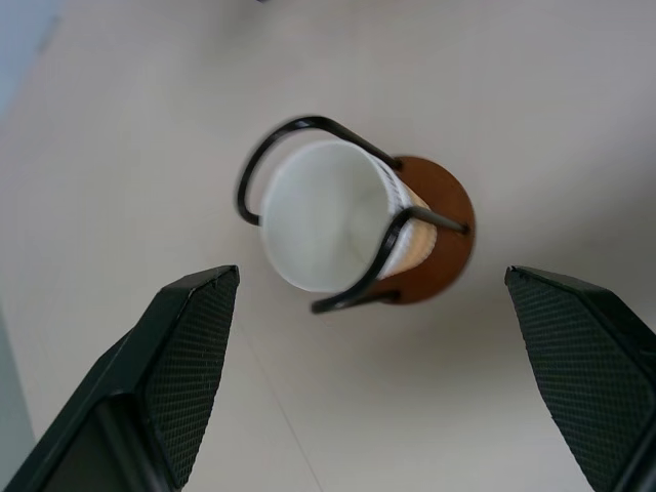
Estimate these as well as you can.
Which sits closer to the camera, pixel (145, 467) or pixel (228, 303), in this frame?
Looks like pixel (145, 467).
Pixel (585, 358): more than 160 millimeters from the lens or not? (yes/no)
No
Not the pixel distance, the real one: how far is pixel (585, 358) from pixel (228, 303)? Give it in millimeters.
75 millimeters
In the actual world, pixel (145, 467) is how far from pixel (201, 323)? Give it in millimeters.
Somewhere around 26 millimeters.
camera to pixel (201, 323) distance pls
Give it in millimeters.
Pixel (201, 323) sits about 78 millimeters away.
Please tell me the depth of pixel (603, 300) as seen from the camera. Give it in millimeters.
Somewhere near 74 millimeters.
the depth at pixel (628, 374)? Give it in millimeters.
63 millimeters.
